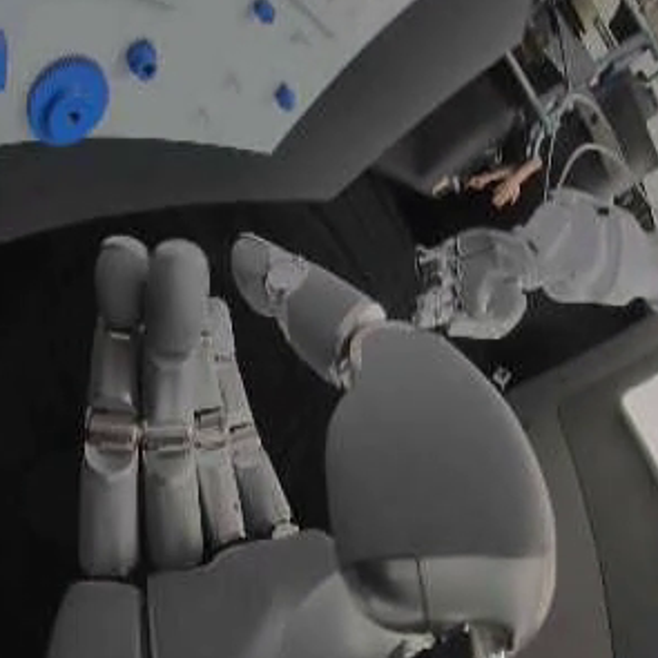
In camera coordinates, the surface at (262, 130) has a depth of 356 millimeters.
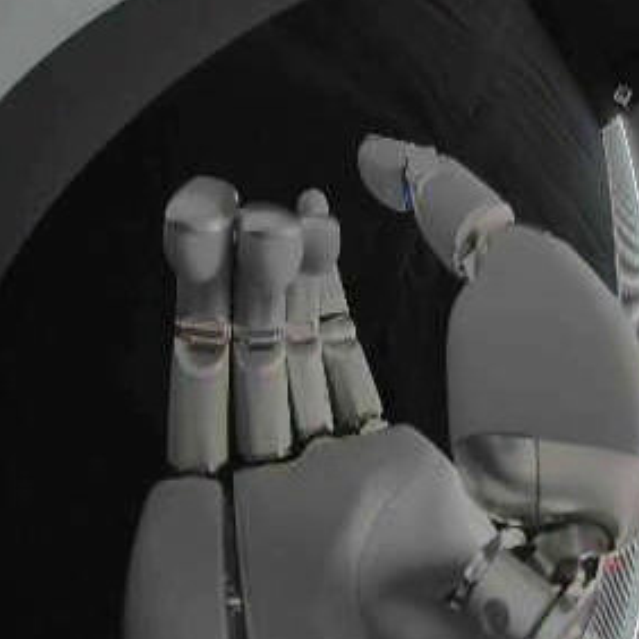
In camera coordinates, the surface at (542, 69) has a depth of 1344 millimeters.
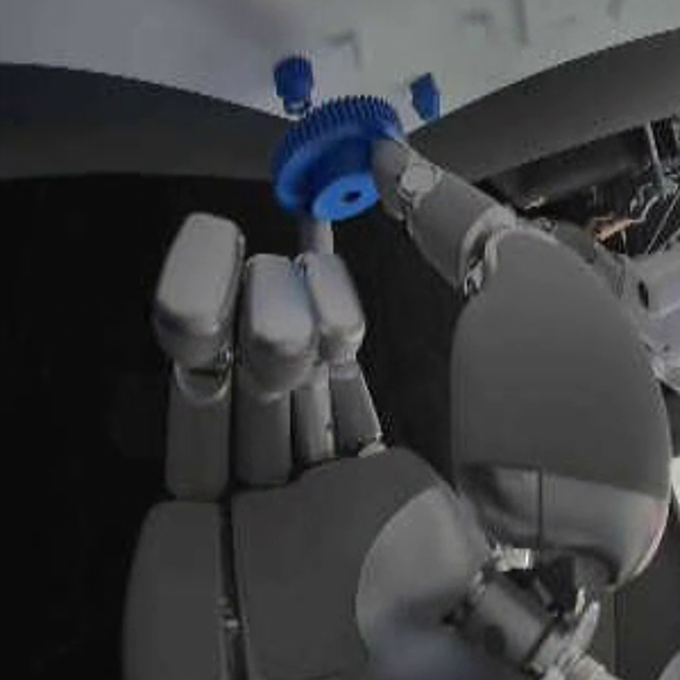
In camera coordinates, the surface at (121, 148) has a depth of 173 millimeters.
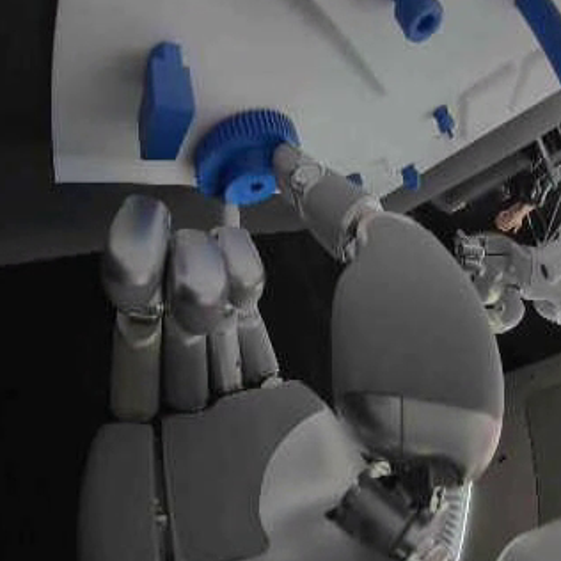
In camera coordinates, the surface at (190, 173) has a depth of 132 millimeters.
